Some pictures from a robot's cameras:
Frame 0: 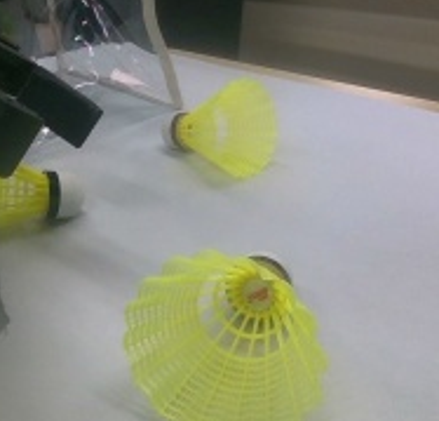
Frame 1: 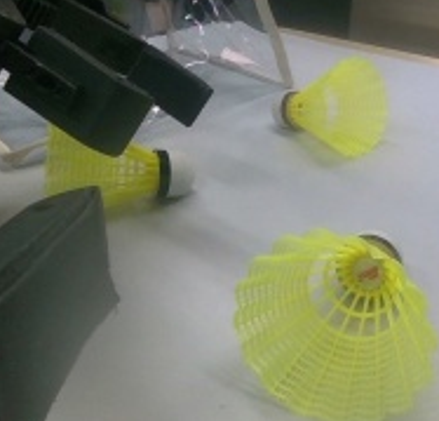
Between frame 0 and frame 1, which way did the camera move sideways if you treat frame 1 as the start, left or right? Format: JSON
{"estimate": "right"}
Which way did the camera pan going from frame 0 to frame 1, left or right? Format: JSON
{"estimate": "left"}
